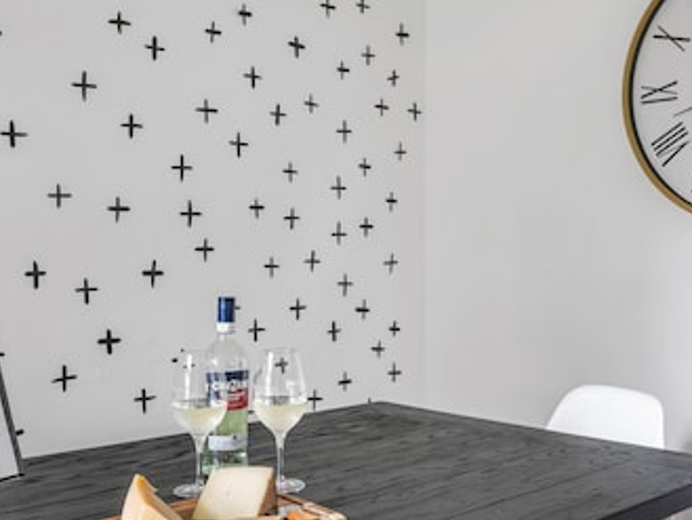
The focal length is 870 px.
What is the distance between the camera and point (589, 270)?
8.51 feet

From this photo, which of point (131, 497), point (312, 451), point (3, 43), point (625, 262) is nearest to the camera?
point (131, 497)

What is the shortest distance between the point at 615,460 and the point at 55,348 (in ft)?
4.56

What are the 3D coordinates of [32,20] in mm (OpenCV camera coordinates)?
(-776, -594, 2171)

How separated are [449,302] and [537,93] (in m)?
0.78

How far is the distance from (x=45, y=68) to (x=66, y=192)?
313 mm

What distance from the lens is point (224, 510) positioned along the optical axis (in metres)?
1.19

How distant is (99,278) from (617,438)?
4.50 ft

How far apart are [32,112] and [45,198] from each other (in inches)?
8.5

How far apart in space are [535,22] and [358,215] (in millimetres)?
846

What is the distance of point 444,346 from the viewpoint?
3.08 m

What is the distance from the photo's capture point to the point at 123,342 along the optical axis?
2.35 m

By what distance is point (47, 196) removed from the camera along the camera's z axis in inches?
86.6

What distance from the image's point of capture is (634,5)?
8.17ft

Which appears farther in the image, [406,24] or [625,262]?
[406,24]

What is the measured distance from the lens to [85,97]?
2263 mm

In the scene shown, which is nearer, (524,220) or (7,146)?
(7,146)

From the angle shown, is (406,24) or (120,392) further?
(406,24)

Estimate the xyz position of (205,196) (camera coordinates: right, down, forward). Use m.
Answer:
(-0.41, -0.18, 2.52)

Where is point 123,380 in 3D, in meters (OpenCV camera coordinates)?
(-0.60, 0.32, 2.35)

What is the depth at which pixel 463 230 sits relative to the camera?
9.81ft

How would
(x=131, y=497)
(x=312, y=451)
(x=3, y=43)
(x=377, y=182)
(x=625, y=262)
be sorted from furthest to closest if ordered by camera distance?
(x=377, y=182) → (x=625, y=262) → (x=3, y=43) → (x=312, y=451) → (x=131, y=497)

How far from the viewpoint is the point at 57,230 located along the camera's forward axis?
222cm
